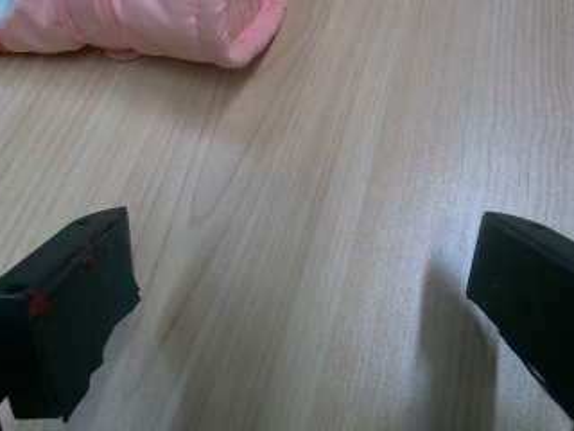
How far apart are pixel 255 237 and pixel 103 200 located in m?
0.052

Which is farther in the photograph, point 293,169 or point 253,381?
point 293,169

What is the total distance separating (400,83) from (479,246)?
0.071 metres

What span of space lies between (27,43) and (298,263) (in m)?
0.131

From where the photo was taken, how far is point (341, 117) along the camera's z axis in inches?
5.18

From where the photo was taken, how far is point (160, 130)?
0.436 feet

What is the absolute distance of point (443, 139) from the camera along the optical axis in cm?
12.6

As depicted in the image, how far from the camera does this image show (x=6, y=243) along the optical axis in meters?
0.118

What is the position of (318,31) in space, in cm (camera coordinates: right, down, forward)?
(1.2, -7.0, 14.8)

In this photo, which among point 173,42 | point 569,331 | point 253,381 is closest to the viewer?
point 569,331

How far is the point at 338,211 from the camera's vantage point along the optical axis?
117mm

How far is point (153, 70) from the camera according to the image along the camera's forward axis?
0.145 m

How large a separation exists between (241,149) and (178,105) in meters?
0.031

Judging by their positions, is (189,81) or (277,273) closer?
(277,273)

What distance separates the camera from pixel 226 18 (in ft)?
0.388

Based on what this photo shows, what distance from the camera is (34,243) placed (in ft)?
0.385

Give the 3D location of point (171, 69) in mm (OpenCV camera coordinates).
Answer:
(-44, -55, 145)
